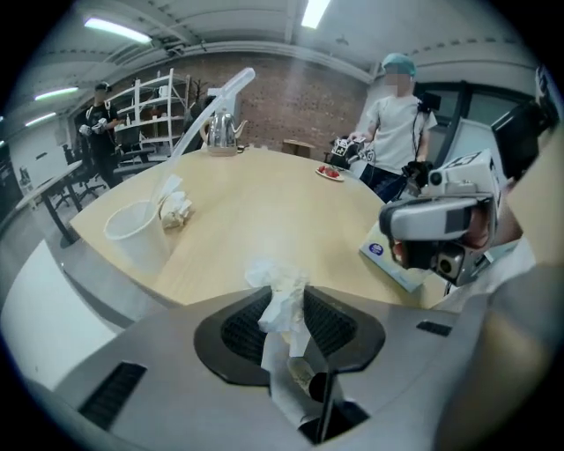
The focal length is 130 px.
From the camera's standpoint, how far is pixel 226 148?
57.2 cm

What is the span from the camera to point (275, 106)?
7.319 feet

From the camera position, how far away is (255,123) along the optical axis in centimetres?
242.5

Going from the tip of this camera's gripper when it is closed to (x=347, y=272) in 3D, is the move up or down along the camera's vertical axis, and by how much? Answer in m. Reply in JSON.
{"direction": "down", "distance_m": 0.026}

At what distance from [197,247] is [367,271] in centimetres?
27.8

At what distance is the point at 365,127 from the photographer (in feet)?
7.15

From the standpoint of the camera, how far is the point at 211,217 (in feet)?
0.77

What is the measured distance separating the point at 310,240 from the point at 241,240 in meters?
0.12

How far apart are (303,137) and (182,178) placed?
9.839ft

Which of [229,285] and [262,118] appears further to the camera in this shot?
[262,118]

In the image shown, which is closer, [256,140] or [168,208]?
[168,208]

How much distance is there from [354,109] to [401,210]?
11.713ft

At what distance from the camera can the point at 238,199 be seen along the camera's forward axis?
11.75 inches

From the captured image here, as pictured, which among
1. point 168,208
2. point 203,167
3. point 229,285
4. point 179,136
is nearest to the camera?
point 229,285

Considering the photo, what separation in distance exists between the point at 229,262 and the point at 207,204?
156 mm

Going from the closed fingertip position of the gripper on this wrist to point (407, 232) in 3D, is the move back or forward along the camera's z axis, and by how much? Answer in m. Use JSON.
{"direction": "back", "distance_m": 0.025}

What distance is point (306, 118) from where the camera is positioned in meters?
2.40

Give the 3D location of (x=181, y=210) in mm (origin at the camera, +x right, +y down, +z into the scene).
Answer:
(-172, -23, 189)

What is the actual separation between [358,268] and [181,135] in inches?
149.13

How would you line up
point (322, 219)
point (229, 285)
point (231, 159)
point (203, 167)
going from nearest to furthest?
point (229, 285)
point (322, 219)
point (203, 167)
point (231, 159)

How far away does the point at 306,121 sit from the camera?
8.022ft

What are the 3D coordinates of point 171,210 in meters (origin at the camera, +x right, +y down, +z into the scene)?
(-0.183, -0.020, 0.175)

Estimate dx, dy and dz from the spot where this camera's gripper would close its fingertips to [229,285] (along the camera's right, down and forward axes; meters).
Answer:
(-0.076, 0.022, 0.037)

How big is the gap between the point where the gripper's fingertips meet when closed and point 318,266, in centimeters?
9.9

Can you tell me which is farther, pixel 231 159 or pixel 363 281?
pixel 231 159

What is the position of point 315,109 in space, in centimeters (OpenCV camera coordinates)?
(62.0, -241.3, 227.8)

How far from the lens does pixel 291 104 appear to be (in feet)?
7.27
